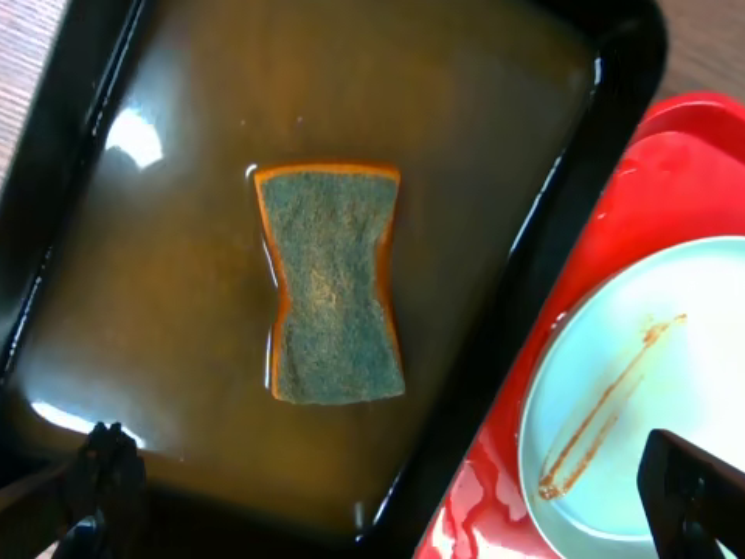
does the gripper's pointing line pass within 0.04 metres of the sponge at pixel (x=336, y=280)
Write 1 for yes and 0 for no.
1
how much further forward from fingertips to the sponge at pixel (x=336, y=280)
103 millimetres
